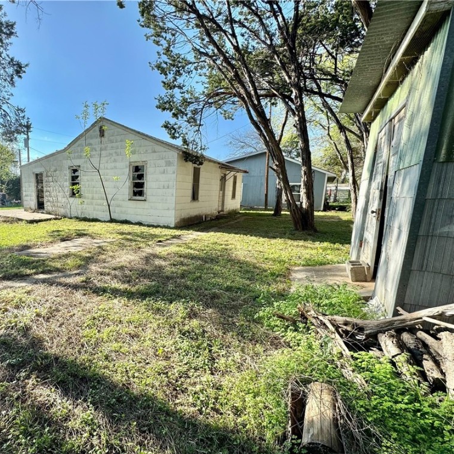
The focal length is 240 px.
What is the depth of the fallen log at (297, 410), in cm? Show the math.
Edge pixels: (294, 381), (291, 437)
True size ≈ 32.2 cm
Size in the image = √((294 − 291)² + (437 − 381)²) = 56 px
Depth = focal length × true size ÷ size in the image = 240 × 32.2 ÷ 56 = 138.0 cm
